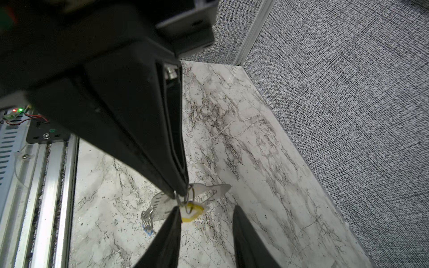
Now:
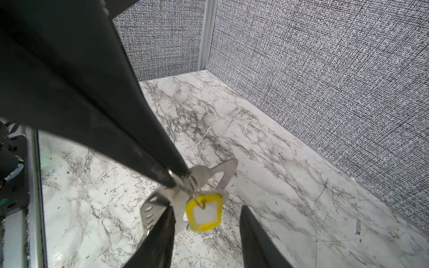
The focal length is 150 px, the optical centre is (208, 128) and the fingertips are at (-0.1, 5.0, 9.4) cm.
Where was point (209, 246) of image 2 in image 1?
[197, 228]
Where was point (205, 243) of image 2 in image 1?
[194, 224]
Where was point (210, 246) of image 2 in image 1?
[198, 228]
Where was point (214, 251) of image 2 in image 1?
[200, 234]
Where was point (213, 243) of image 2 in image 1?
[201, 227]
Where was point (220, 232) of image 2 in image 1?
[209, 220]
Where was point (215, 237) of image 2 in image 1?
[204, 222]
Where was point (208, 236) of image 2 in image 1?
[198, 220]
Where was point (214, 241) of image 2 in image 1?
[202, 225]
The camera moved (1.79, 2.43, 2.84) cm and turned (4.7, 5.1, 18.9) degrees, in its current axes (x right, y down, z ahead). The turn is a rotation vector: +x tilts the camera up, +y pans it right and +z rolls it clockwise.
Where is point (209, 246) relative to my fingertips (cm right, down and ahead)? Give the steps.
Same point in image 1: (197, 228)
Lens distortion: small, but non-square pixels can throw off triangulation
Depth: about 29.6 cm
Right of the camera: about 0.4 cm
Down from the camera: about 21.7 cm
Offset = (right, down, depth) - fingertips = (0.4, 21.7, 29.6) - (-0.1, 5.0, 9.4) = (0.5, 16.7, 20.2) cm
Would the fingertips close on that exact spot? no
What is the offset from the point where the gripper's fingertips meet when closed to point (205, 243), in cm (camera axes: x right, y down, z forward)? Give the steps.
Same point in image 1: (194, 224)
Lens distortion: small, but non-square pixels can throw off triangulation
Depth: about 29.8 cm
Right of the camera: about -0.5 cm
Down from the camera: about 21.3 cm
Offset = (right, down, depth) - fingertips = (-0.5, 21.3, 29.8) - (-0.1, 5.0, 9.4) = (-0.4, 16.3, 20.4) cm
Would the fingertips close on that exact spot? no
